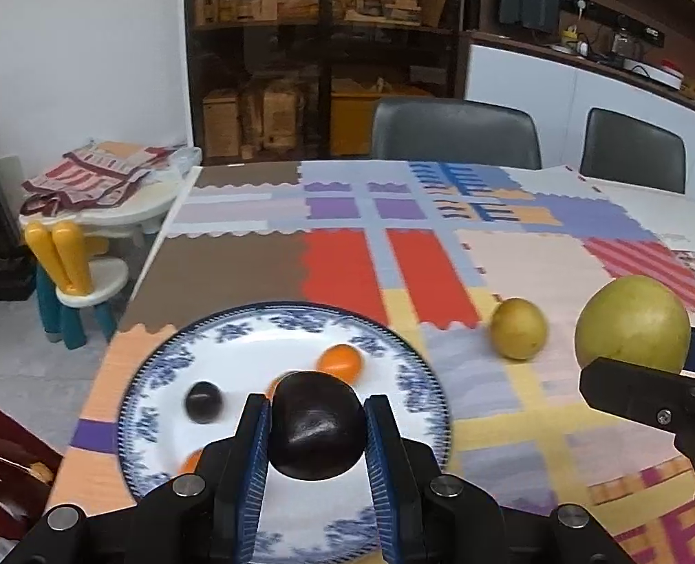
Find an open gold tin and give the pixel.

I don't see any open gold tin in this image.

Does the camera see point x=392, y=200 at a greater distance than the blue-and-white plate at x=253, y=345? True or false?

True

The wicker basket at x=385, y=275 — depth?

I can't see the wicker basket here.

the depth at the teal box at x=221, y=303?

The camera can't see the teal box from here.

